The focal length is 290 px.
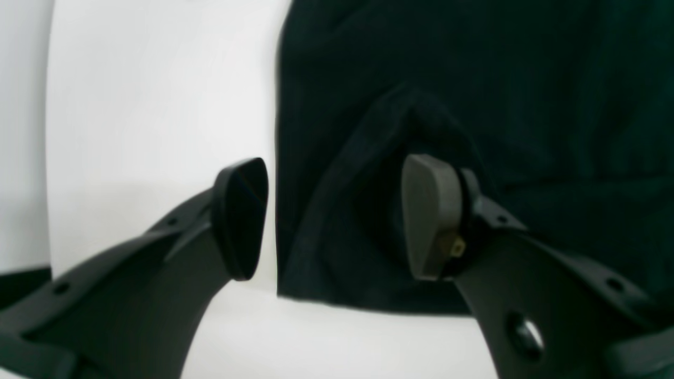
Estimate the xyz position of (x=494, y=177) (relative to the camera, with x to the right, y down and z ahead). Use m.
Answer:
(0.106, -0.010, 0.198)

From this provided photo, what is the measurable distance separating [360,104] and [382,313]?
0.505 ft

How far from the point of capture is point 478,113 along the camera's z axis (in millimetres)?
199

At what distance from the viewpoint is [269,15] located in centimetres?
21.4

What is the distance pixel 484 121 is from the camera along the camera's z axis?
198 millimetres

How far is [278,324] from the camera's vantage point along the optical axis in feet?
0.746

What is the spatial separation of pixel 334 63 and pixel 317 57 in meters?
0.013

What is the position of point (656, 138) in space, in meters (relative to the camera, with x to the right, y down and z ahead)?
(0.200, -0.035, 0.178)

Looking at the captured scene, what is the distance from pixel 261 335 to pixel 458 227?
20.8cm

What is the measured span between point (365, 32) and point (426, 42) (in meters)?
0.044

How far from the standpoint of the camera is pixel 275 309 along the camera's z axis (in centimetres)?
22.7

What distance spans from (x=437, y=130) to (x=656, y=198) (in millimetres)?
145

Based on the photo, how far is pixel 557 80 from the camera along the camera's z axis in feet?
0.629

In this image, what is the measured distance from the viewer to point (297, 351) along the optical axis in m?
0.225

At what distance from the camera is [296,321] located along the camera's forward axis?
224 mm

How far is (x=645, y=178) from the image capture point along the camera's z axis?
0.181 meters

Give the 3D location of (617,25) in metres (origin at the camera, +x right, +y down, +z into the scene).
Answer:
(0.179, -0.109, 0.182)

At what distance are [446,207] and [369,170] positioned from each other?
0.128 meters
